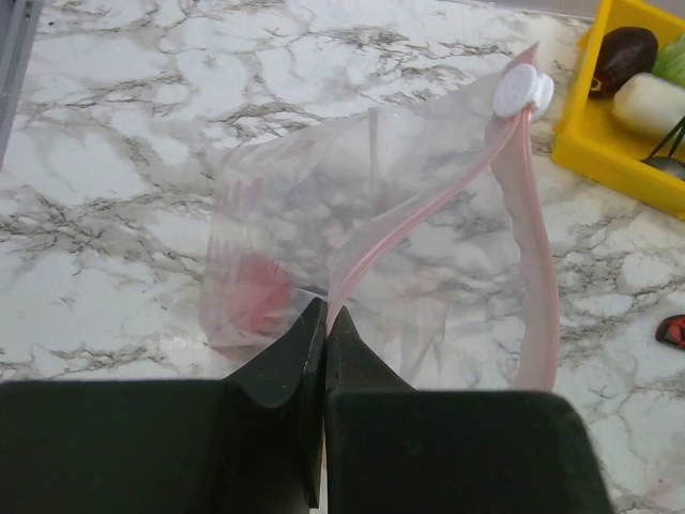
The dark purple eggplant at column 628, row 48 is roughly 65 mm across.
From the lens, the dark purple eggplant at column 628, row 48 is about 496 mm away.
